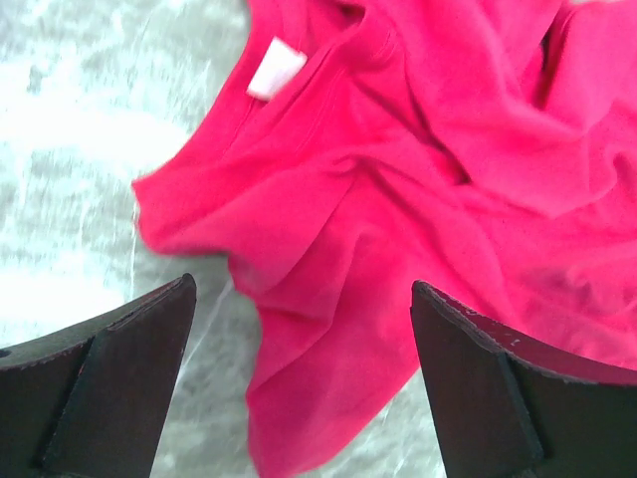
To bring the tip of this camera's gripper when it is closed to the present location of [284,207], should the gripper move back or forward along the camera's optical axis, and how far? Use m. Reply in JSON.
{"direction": "forward", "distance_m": 0.044}

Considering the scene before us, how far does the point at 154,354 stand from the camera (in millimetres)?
114

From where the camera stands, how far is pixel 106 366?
88mm

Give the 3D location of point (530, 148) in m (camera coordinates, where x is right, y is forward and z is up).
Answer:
(0.126, 0.228, 0.055)

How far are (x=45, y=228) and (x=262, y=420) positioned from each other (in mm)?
145

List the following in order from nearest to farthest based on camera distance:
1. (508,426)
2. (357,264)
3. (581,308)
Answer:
1. (508,426)
2. (357,264)
3. (581,308)

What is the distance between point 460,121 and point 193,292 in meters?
0.16

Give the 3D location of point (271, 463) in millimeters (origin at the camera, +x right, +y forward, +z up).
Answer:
(-25, 208, -120)

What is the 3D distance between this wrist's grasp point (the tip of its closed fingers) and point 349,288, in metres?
0.07

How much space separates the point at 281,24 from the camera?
200 millimetres

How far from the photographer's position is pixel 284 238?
191 millimetres

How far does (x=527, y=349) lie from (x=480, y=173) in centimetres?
16.8

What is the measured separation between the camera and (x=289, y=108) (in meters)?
0.20

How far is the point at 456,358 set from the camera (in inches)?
3.93

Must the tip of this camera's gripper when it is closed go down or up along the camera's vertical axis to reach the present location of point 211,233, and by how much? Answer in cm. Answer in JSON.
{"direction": "up", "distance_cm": 2.1}

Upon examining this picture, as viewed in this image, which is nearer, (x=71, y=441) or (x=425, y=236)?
(x=71, y=441)

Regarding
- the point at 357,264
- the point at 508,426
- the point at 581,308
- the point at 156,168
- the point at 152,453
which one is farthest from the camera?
the point at 581,308

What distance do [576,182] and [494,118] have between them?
93 mm

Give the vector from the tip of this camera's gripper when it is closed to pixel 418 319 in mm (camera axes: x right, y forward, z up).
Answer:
(42, -12, -10)

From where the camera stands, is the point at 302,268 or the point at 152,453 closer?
the point at 152,453

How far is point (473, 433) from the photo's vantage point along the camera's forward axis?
8.9 centimetres

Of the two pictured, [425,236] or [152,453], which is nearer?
[152,453]

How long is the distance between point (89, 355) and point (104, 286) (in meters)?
0.12

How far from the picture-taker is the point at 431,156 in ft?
0.75

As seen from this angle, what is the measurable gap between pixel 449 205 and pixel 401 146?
46 millimetres

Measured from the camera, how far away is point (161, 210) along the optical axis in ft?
0.62

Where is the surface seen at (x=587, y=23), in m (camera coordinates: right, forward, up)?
(0.171, 0.244, 0.138)
